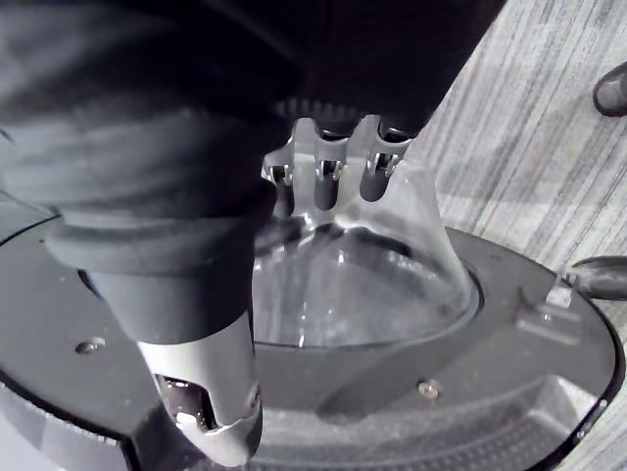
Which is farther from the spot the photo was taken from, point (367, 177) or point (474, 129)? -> point (474, 129)
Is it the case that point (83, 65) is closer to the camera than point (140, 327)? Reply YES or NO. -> YES
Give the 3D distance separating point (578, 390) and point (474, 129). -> 19.1 in
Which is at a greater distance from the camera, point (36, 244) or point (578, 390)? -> point (36, 244)
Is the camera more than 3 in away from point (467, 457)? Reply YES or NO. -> YES
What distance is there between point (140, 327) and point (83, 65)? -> 1.7 in
